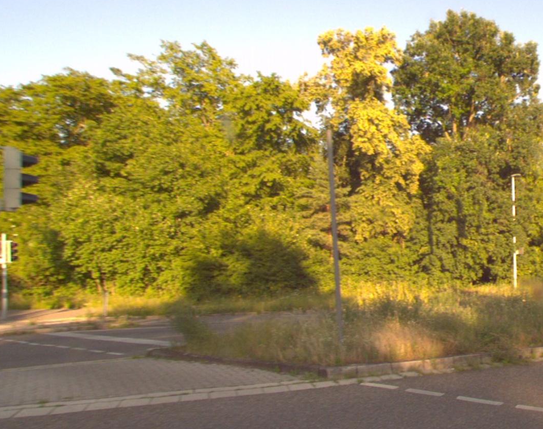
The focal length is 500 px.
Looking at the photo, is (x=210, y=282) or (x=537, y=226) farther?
(x=537, y=226)

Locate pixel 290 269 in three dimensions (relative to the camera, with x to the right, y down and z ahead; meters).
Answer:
(1.25, 3.19, 29.96)

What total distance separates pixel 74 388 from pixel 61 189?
2681 centimetres

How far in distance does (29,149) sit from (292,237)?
17600mm

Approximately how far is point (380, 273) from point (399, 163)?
776 cm

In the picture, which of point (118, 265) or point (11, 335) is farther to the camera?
point (118, 265)

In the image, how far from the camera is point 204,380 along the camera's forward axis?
22.6 feet

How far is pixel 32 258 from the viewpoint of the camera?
32364 millimetres

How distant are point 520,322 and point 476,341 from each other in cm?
104

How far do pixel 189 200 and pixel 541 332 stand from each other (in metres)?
24.9

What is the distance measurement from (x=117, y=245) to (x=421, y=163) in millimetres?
20748

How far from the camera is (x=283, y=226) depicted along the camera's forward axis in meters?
32.1

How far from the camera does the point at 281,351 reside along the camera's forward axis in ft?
25.7

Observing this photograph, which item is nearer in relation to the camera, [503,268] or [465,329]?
[465,329]

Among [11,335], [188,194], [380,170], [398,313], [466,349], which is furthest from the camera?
[380,170]

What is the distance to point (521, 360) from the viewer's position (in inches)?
267

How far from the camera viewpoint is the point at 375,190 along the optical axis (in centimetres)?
3459

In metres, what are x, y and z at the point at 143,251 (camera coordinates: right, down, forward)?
(-6.21, 2.02, 29.51)

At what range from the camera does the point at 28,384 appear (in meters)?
7.49

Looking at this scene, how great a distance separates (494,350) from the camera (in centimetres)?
702

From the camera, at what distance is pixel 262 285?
2968 centimetres

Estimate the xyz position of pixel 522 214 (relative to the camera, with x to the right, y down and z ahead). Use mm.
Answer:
(17925, -213, 33013)

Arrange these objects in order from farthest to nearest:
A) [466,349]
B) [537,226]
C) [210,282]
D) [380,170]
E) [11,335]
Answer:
1. [537,226]
2. [380,170]
3. [210,282]
4. [11,335]
5. [466,349]
